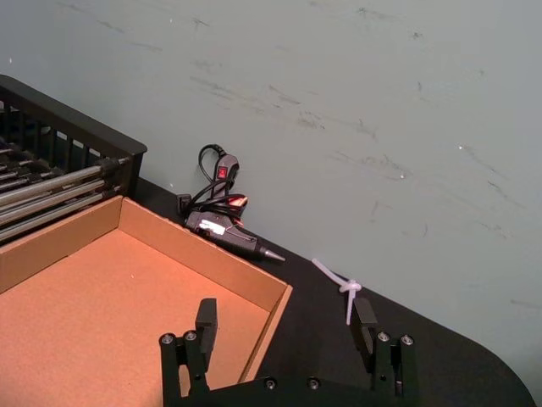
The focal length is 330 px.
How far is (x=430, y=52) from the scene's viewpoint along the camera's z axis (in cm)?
31.5

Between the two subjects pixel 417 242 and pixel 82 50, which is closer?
pixel 417 242

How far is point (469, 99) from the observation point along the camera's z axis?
31.9cm

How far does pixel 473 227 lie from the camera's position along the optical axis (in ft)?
1.187

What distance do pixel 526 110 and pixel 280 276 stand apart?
29.7cm

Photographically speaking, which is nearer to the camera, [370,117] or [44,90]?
[370,117]

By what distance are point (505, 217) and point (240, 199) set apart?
29.0cm

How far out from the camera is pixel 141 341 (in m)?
0.259

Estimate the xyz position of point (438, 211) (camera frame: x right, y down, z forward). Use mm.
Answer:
(183, 3, 367)

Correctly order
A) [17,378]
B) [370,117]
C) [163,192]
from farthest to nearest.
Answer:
[163,192]
[370,117]
[17,378]

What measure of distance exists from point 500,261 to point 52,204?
1.476ft

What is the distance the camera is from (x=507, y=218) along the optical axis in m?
0.348

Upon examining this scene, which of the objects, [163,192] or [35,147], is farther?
[163,192]

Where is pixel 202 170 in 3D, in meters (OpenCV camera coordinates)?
(-0.091, -0.050, 0.431)

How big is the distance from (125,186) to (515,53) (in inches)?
15.40

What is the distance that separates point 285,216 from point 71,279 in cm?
24.2

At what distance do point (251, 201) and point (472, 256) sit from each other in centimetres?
26.8

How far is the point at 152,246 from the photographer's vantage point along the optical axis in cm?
35.5

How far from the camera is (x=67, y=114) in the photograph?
359 millimetres

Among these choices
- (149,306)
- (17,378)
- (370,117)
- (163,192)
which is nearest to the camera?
(17,378)

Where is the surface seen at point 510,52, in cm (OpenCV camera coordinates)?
(21.3, -14.0, 29.7)

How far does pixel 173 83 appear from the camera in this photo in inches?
16.08

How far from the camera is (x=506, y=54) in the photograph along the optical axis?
298 mm
